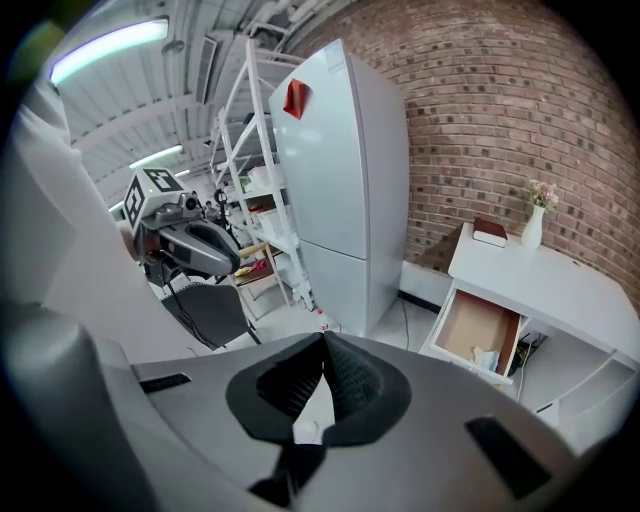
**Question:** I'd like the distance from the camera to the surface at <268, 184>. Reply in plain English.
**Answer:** Its depth is about 40.6 inches.

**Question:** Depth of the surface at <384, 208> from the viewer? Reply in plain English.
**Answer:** Roughly 26.5 inches from the viewpoint.

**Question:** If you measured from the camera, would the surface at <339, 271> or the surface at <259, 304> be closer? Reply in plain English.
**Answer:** That would be the surface at <339, 271>.

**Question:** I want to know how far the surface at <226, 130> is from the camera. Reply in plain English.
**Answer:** The surface at <226, 130> sits about 47.5 inches away.

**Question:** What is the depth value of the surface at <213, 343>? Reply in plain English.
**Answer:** Estimated at 23.1 inches.

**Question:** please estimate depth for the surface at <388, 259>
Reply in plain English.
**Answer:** Roughly 34.8 inches from the viewpoint.

